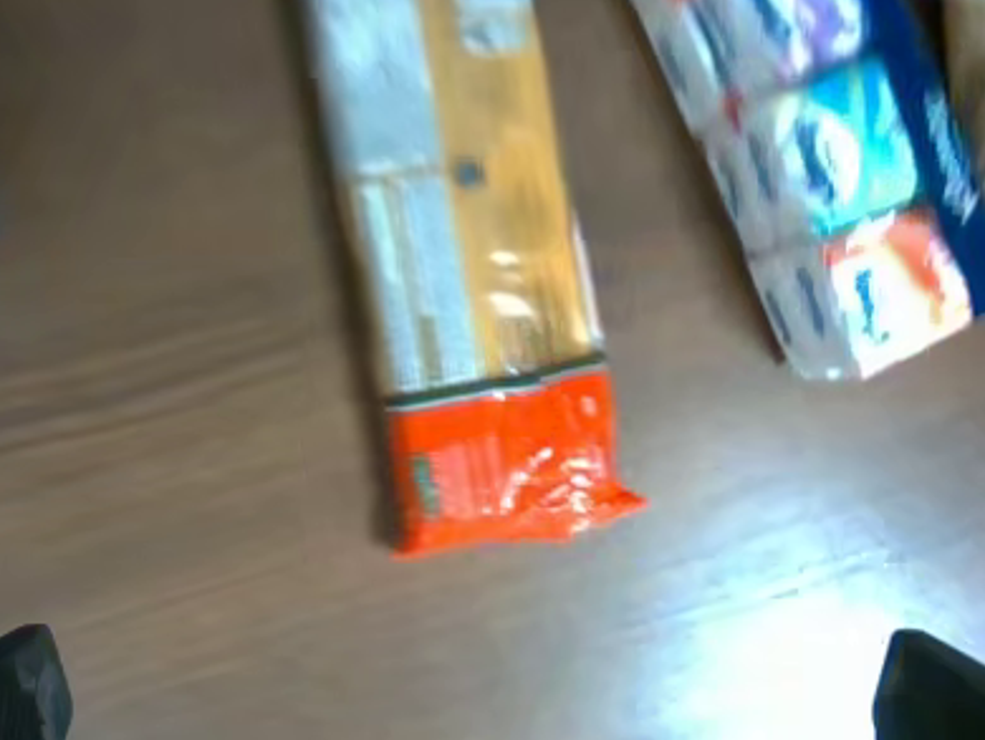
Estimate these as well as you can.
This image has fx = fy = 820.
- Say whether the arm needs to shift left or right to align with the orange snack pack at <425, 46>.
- Left.
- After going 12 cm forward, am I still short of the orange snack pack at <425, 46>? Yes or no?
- Yes.
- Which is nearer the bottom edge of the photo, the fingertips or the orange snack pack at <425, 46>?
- The fingertips.
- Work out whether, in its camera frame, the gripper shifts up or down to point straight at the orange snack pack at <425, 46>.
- Up.
